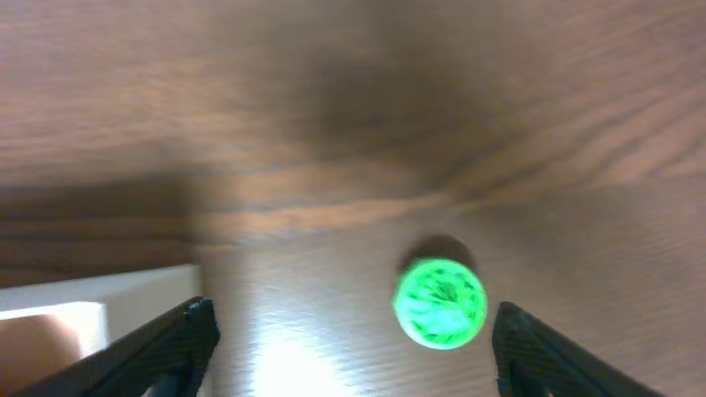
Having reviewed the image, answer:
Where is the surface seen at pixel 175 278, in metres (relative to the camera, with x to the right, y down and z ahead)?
(-0.096, 0.045, 0.196)

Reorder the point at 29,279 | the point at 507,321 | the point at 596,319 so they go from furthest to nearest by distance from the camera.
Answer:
the point at 596,319 > the point at 29,279 > the point at 507,321

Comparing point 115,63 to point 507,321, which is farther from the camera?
point 115,63

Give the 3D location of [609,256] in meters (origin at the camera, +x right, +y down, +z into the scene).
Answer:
(0.179, 0.041, 0.244)

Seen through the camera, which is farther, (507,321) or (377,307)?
(377,307)

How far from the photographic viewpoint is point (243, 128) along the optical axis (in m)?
0.236

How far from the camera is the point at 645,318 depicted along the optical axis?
24.2cm

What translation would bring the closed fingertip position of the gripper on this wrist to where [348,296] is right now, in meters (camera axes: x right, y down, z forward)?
(-0.001, 0.029, 0.137)

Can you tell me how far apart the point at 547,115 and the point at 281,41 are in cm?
19.1

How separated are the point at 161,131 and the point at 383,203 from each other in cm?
15.2

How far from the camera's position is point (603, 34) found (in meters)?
0.257

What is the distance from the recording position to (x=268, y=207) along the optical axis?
0.763ft

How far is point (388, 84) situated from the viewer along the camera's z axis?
0.245 meters

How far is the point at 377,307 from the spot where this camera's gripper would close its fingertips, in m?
0.143

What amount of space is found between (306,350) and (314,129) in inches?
5.62

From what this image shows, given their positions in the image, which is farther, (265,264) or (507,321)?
(265,264)

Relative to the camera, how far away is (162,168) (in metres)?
0.230

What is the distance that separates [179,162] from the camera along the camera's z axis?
0.231m

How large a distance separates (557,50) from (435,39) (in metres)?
0.089

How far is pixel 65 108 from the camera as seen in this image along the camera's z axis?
0.229m

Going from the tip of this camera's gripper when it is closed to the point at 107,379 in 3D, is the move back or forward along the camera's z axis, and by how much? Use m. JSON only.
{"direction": "back", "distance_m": 0.038}

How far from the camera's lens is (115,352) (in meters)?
0.064

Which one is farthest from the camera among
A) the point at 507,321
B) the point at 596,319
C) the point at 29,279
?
the point at 596,319

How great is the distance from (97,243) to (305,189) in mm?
135

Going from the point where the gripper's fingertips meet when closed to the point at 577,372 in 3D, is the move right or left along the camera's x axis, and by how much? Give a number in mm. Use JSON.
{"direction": "right", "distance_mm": 40}

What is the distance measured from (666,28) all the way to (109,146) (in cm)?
39.9

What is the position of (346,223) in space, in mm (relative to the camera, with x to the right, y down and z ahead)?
(-2, 17, 235)
